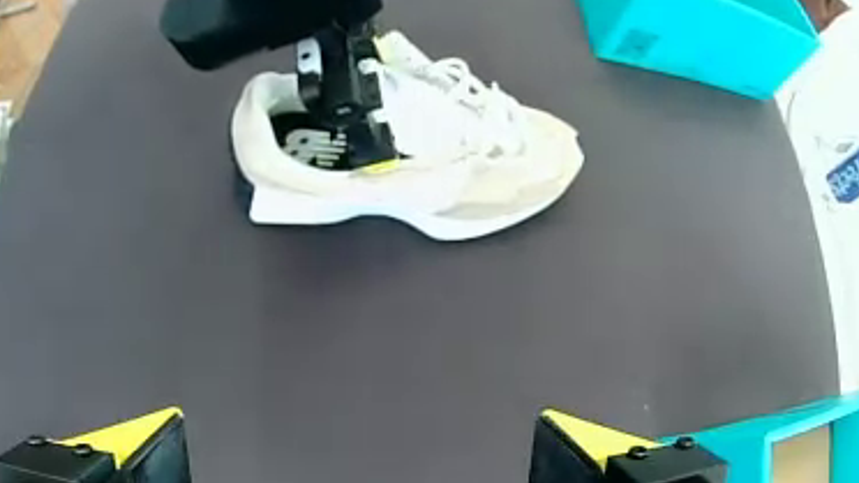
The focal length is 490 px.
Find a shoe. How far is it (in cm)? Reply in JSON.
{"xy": [481, 160], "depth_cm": 34.0}
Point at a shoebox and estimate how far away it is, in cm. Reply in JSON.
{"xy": [737, 33], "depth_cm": 39.1}
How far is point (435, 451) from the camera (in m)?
0.34
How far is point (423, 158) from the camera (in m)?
0.33
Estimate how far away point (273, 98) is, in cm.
33.1
